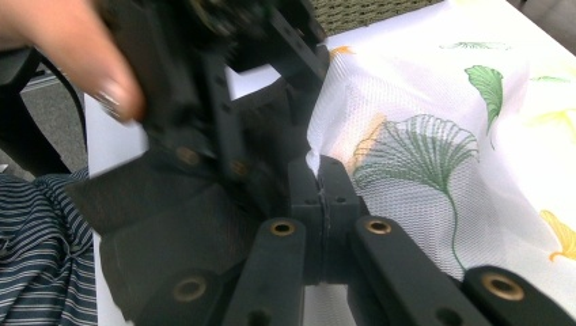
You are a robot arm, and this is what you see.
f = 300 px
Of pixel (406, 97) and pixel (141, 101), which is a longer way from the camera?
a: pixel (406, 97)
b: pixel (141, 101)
a: pixel (406, 97)
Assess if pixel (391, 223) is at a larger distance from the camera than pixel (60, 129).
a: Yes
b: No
b: No
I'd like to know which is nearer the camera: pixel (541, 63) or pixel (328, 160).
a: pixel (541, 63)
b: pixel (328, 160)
b: pixel (328, 160)
